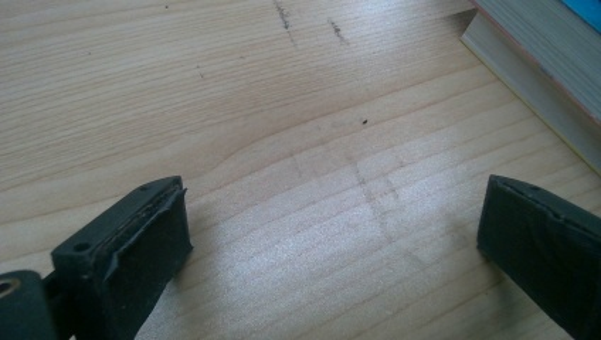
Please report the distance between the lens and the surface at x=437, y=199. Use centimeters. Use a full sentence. The surface at x=437, y=199 appears at a camera distance of 10.4 centimeters.
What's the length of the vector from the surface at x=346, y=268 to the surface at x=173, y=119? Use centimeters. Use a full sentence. The 3D distance between the surface at x=346, y=268 and the surface at x=173, y=119 comes to 8.4 centimeters.
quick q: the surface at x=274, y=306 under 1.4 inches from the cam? No
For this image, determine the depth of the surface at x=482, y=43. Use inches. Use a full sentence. Seen from the camera, the surface at x=482, y=43 lies at a depth of 5.0 inches.
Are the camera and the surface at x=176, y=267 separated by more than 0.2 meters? No
